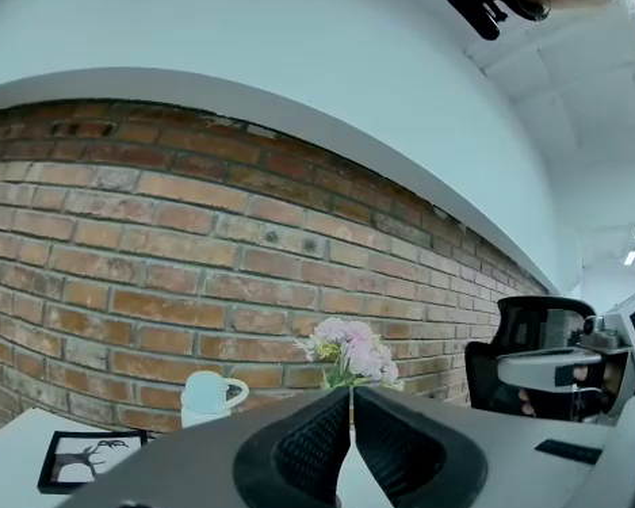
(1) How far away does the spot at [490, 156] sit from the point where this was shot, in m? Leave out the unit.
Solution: 0.602
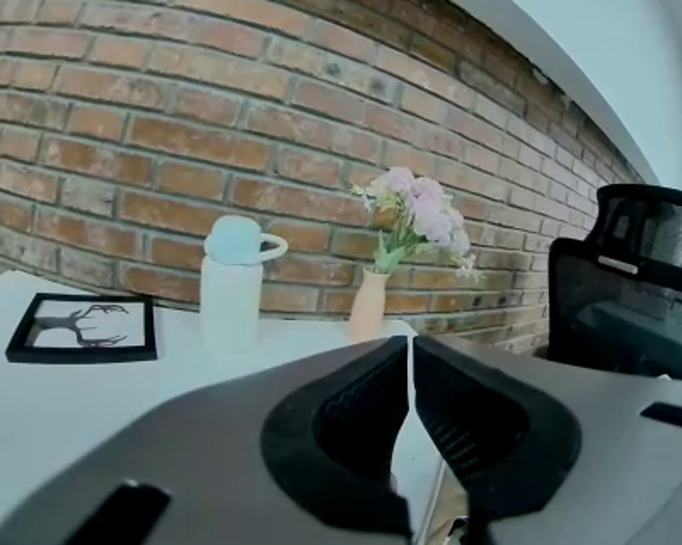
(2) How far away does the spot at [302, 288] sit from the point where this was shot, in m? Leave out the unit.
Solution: 0.479
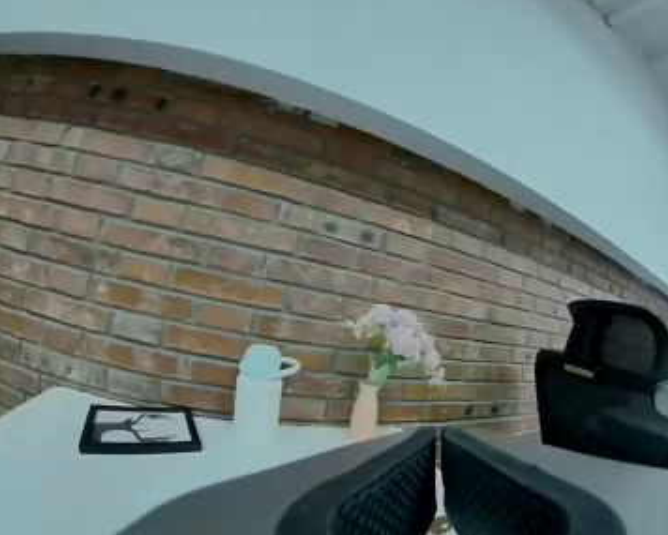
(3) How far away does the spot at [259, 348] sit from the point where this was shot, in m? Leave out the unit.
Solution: 0.519
